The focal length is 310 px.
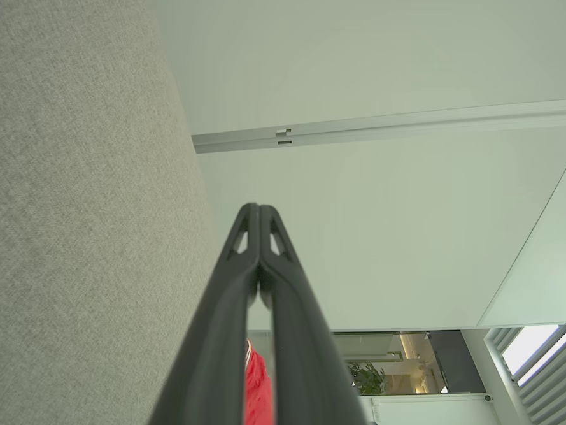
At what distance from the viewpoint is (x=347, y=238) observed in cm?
96.7

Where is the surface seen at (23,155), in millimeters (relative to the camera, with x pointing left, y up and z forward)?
(131, 29, 140)

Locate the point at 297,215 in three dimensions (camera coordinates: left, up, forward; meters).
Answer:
(-0.043, -0.004, 0.930)

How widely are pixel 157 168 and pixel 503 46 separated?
0.725m

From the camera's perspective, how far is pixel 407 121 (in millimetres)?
730

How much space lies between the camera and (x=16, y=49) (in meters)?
0.134

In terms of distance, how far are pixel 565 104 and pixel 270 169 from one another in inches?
26.67

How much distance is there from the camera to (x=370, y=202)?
2.879 ft

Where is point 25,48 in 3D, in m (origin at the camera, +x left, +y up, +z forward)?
(0.133, 0.085, 0.139)

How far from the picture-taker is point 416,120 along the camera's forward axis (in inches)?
28.74

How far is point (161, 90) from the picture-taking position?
0.295m

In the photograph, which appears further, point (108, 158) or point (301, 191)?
point (301, 191)

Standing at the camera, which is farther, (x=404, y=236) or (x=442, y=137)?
(x=404, y=236)

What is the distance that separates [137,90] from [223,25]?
42.5cm

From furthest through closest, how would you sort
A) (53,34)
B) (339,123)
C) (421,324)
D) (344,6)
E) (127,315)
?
1. (421,324)
2. (339,123)
3. (344,6)
4. (127,315)
5. (53,34)

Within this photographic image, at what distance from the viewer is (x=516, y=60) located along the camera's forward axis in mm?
656

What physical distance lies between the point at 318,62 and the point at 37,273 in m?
0.633

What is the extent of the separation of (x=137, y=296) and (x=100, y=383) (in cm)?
6.5

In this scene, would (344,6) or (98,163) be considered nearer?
(98,163)

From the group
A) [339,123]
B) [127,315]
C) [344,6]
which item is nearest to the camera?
[127,315]

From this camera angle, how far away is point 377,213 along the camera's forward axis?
2.963 ft

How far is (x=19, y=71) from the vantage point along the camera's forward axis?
0.136m

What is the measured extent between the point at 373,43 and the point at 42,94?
629mm
